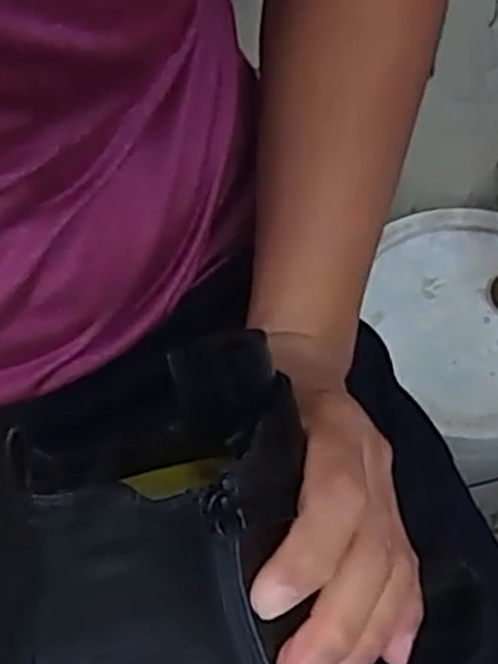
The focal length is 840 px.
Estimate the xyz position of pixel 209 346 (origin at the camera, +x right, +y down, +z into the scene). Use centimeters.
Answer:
(-1.3, 0.5, 28.7)

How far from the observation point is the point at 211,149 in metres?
0.42

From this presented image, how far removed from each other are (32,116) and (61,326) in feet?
0.33

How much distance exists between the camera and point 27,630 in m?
0.25

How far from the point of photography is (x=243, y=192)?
1.497 feet

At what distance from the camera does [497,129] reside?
90.5 cm

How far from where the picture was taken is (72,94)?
31.1cm

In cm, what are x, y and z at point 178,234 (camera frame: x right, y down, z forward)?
(-3.3, -4.5, 40.6)

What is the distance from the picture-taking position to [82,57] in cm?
29.2

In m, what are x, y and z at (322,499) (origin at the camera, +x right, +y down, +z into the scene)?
(0.024, 0.054, 0.268)

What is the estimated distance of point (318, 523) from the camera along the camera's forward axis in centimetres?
26.3

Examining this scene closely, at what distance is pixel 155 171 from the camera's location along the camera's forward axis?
0.39 meters

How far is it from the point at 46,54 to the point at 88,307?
12.7 centimetres

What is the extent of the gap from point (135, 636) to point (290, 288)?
7.11 inches

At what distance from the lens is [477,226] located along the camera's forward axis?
974mm
